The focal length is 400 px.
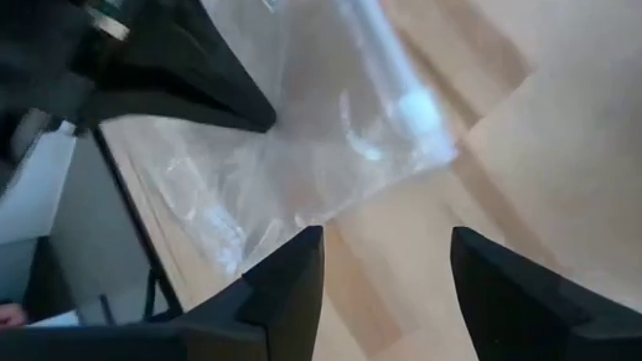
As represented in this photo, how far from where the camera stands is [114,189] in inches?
13.72

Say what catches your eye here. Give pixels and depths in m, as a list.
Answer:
- bag [358, 135]: 0.165 m

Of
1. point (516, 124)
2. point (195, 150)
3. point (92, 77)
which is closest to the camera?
point (516, 124)

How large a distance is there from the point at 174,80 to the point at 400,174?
0.096 metres

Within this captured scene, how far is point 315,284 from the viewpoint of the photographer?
0.304 ft

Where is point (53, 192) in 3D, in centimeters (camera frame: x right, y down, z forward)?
(-177.2, 8.2, 279.9)

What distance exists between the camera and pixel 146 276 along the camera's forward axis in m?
0.328

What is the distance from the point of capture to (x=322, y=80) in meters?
0.174

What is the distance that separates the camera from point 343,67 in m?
0.165

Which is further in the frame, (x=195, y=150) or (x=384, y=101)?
(x=195, y=150)

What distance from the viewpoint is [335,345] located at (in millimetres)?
193

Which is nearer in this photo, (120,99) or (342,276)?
(120,99)

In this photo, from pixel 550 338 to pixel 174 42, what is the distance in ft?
0.477

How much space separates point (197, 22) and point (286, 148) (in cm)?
6.7

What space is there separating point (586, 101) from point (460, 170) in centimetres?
4.4

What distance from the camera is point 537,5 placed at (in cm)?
11.2

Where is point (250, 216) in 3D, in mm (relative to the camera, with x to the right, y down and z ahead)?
(-38, 20, 224)

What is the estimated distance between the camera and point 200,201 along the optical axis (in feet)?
0.847
